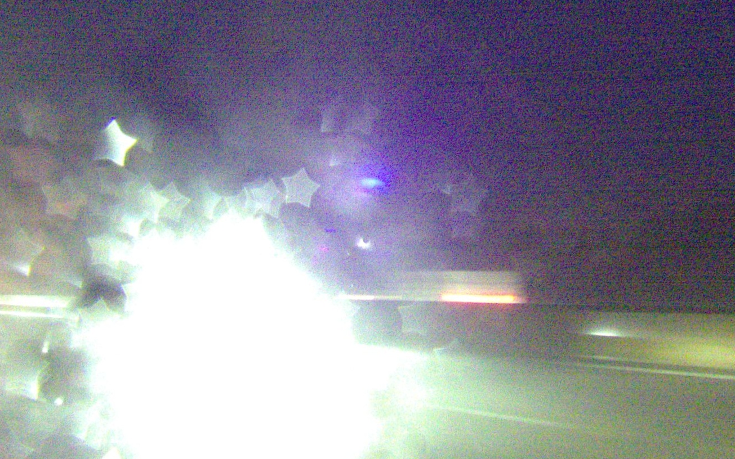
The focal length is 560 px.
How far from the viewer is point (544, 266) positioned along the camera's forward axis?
64.7ft

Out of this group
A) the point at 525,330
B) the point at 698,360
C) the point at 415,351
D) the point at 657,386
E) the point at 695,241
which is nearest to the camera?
the point at 657,386

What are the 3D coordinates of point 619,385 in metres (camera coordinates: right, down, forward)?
(3.29, 2.01, 7.77)

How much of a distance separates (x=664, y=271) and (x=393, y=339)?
2878cm

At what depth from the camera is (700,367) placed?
8.96 meters

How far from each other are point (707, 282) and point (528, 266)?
2037 centimetres

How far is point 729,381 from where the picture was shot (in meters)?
8.28

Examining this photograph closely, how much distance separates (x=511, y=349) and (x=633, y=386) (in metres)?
3.08

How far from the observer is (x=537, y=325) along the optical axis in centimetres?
1055

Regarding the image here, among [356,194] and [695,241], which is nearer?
[695,241]

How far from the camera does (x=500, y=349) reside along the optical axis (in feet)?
35.2

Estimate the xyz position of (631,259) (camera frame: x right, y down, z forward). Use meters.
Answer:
(15.76, 1.83, 36.21)

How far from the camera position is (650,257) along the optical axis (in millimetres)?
35900

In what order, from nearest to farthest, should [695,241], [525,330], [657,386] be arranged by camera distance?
[657,386]
[525,330]
[695,241]

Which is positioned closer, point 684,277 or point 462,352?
point 462,352

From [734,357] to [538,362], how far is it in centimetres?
270

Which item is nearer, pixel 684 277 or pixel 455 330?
pixel 455 330

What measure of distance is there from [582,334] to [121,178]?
896 centimetres

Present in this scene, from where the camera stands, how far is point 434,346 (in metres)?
11.4

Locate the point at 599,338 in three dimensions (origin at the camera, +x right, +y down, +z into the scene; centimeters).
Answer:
(388, 182, 998)

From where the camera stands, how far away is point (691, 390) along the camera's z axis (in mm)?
7475

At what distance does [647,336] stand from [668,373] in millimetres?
969

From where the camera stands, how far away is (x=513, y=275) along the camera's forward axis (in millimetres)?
20176
